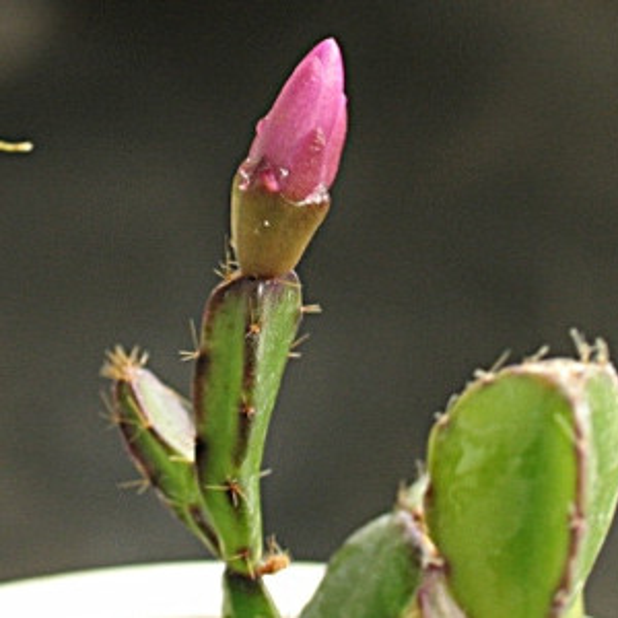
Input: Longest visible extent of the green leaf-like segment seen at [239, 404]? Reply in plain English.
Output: I'd put the green leaf-like segment seen at [239, 404] at 1.0 in.
